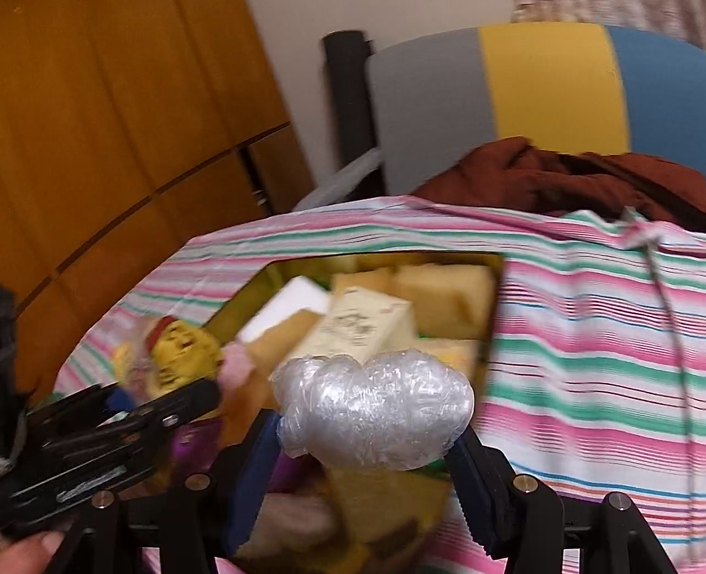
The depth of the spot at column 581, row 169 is 472mm.
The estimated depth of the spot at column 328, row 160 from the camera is 1467mm.
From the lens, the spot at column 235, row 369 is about 287mm away.
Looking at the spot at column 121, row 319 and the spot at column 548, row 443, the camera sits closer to the spot at column 548, row 443.
